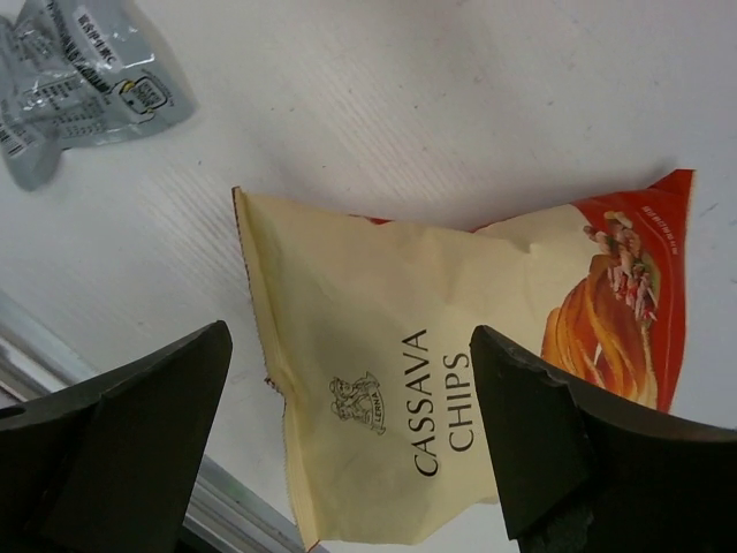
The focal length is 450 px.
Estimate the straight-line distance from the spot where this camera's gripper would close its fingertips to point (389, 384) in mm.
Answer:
52

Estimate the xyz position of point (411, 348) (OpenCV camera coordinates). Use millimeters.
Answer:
(18, 27, 189)

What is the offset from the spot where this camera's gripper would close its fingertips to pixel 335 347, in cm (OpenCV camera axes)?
(-0.8, 1.1, 4.6)

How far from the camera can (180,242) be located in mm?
258

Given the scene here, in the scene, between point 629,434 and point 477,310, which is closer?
point 629,434

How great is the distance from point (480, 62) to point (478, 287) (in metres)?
0.140

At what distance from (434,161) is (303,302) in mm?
126

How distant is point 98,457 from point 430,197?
0.227 meters

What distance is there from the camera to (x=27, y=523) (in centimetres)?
6.5

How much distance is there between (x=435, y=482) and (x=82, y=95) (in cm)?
24.2

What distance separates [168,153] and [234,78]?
0.054 m

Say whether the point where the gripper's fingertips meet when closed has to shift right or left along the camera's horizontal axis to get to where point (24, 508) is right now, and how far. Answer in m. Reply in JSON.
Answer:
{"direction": "left", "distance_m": 0.042}

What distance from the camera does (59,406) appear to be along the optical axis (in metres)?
0.078

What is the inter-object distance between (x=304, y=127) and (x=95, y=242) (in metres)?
0.134

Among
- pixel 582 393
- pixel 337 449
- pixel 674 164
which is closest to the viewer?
pixel 582 393

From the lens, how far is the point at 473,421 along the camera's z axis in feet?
0.632

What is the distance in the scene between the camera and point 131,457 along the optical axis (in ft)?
0.291

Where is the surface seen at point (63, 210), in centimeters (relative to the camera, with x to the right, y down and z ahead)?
(-16.7, -4.0, 24.4)

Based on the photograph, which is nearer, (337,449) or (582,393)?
(582,393)

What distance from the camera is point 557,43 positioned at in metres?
0.255

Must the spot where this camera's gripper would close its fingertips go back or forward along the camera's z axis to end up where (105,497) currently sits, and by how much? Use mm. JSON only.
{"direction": "back", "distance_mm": 70}

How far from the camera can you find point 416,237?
20.7 cm

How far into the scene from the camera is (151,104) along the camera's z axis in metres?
0.223

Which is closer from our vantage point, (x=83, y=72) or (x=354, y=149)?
(x=83, y=72)

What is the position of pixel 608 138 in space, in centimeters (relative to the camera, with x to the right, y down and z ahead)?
(14.9, -9.0, 27.7)

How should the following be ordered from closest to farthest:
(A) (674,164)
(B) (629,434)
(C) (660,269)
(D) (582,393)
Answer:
(B) (629,434) < (D) (582,393) < (C) (660,269) < (A) (674,164)

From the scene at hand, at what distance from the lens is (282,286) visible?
0.646 ft
